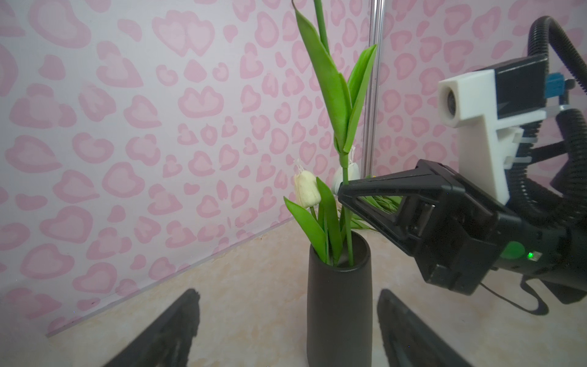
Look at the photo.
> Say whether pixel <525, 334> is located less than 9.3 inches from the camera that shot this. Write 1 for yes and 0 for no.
0
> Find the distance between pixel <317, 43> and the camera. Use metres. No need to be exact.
0.14
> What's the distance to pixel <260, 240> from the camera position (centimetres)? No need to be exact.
60
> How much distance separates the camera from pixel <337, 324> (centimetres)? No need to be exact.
24
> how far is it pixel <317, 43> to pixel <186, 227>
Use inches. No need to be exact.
20
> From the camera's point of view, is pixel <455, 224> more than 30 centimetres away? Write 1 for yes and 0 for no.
0
